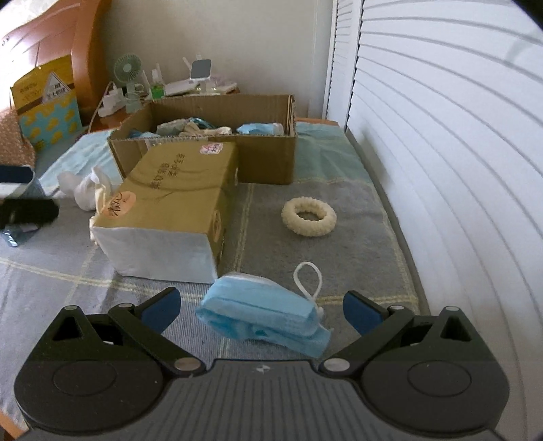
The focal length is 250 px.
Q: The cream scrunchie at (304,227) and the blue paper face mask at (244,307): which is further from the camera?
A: the cream scrunchie
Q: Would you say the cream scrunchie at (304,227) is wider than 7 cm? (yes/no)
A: no
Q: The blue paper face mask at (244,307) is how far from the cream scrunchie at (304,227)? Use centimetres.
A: 9.6 cm
